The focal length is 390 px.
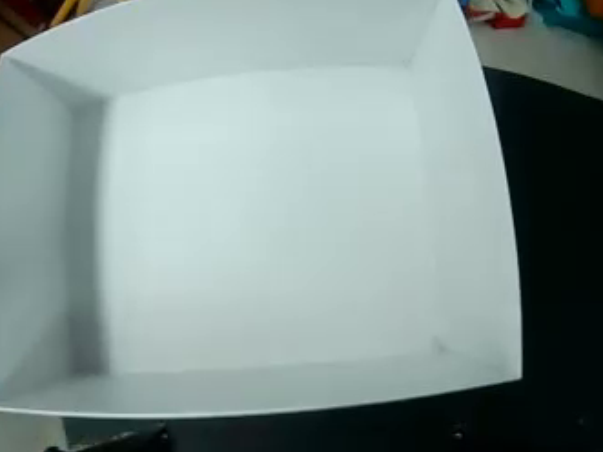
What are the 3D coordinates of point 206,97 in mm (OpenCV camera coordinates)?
(-96, -135, 374)

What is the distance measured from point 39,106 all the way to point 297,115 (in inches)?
10.28

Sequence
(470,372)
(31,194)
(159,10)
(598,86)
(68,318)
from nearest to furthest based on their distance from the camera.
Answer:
1. (470,372)
2. (159,10)
3. (31,194)
4. (68,318)
5. (598,86)

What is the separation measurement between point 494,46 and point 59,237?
5.021ft

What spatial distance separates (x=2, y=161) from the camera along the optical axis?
0.249 meters

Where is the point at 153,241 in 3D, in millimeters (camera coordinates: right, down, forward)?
(-140, 11, 349)

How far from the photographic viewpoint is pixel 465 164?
267 mm

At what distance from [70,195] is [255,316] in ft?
0.785

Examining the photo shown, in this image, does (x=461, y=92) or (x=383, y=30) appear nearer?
(x=461, y=92)

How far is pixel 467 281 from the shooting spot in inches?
10.70

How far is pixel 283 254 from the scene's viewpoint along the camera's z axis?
0.346 meters

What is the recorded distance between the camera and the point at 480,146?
23.8cm

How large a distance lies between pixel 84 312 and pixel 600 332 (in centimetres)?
56.2

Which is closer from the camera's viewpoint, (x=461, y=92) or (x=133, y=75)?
(x=461, y=92)

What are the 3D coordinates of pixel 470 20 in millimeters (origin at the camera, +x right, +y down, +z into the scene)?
(636, -833, 1249)

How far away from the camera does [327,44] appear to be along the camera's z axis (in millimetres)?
340

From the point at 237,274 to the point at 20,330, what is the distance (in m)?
0.206

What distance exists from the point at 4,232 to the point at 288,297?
0.858 ft

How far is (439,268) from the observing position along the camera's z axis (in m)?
0.332

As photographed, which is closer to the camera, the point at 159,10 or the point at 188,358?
the point at 159,10

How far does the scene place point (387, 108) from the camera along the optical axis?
371mm

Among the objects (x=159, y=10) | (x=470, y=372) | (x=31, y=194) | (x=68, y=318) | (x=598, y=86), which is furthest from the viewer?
(x=598, y=86)

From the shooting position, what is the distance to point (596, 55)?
1.283 meters
